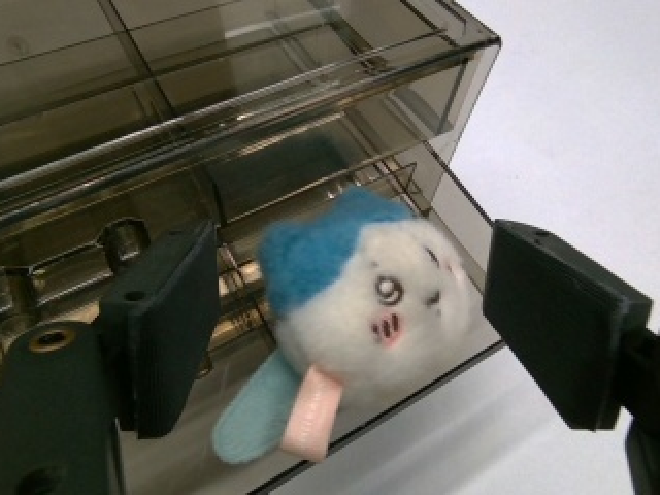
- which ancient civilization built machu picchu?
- machu picchu was built by the inca.
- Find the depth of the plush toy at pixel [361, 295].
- Around 10.7 cm.
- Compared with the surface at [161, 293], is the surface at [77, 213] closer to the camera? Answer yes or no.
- No
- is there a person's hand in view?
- no, there isn't
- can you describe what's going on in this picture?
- a small fuzzy toy with a cute face is resting in an open, see-through smoky brown drawer or box. two black gripper jaws are on either side of it, and the surface around the box is plain white.
